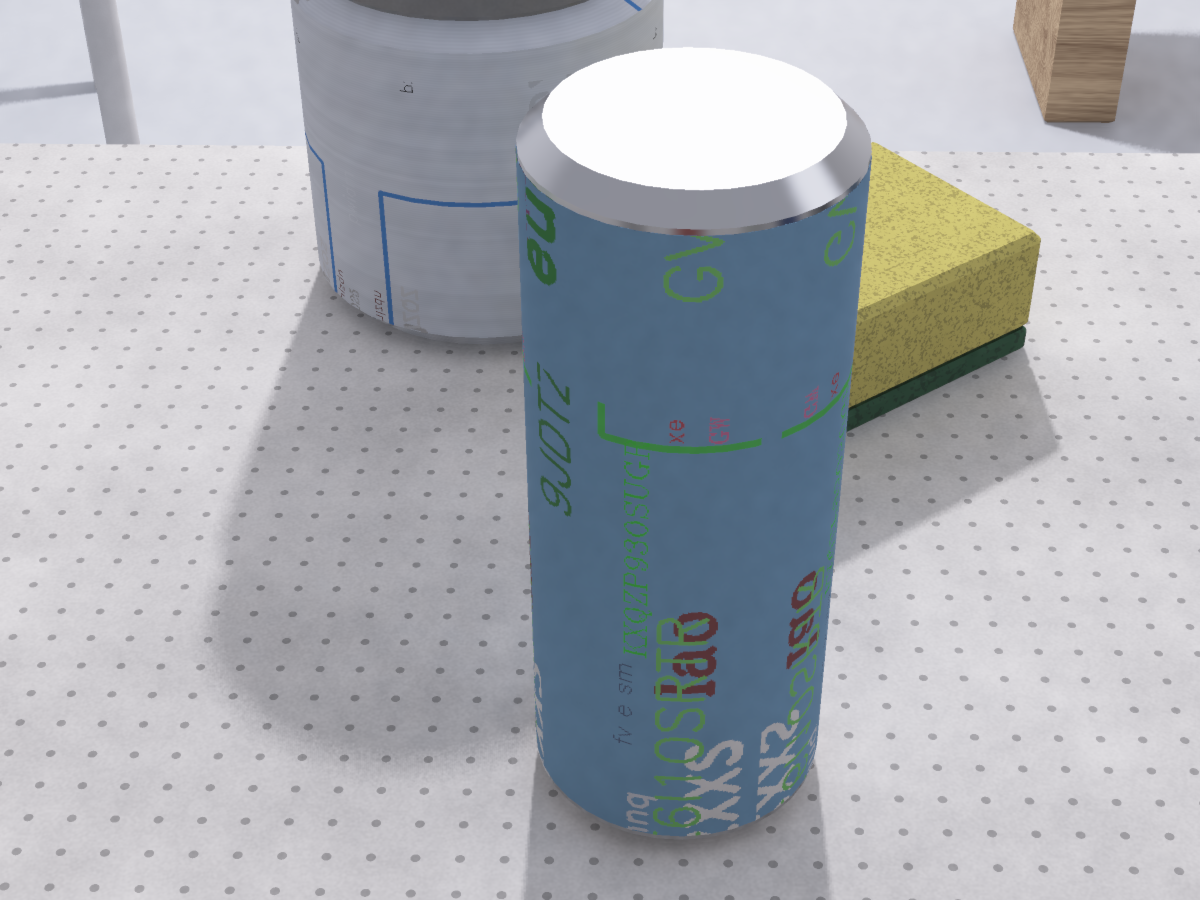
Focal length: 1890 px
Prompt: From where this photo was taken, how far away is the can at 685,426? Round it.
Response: About 28 cm

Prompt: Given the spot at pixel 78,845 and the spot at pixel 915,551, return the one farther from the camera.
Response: The spot at pixel 915,551

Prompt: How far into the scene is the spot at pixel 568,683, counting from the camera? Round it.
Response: About 33 cm

